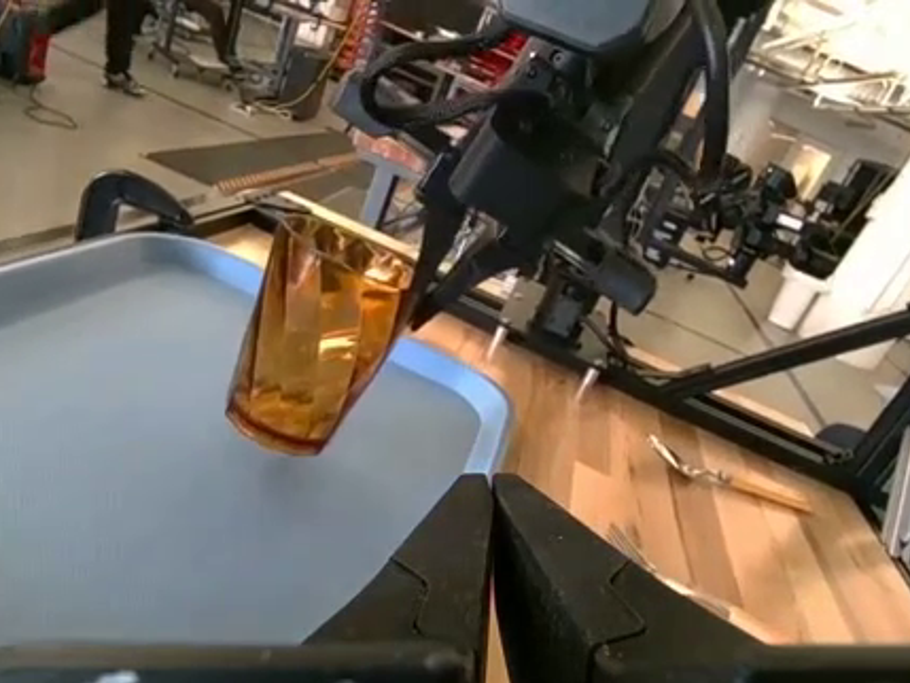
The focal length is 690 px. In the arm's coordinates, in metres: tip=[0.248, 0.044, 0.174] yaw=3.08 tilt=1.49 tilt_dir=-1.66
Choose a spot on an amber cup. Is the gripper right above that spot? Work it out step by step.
Amber cup: pixel (317, 336)
Spot straight below the gripper: below the image
Error right in the image ≈ -0.045 m
Error up in the image ≈ 0.243 m
Image right, in the arm's axes = (cos(yaw), sin(yaw)) = (cos(3.08), sin(3.08)) = (-0.998, 0.062)
Image up, in the arm's axes = (-sin(yaw), cos(yaw)) = (-0.062, -0.998)
Move = error right × image right + error up × image up = -0.045 × (-0.998, 0.062) + 0.243 × (-0.062, -0.998) = (0.030, -0.245) m
New position = tip + move = (0.248, 0.044) + (0.030, -0.245) = (0.278, -0.201) m
Distance to move = √(0.030² + (-0.245)²) = 0.247 m
Lined up (within 0.02 m)? 0.247 ≥ 0.02, so no
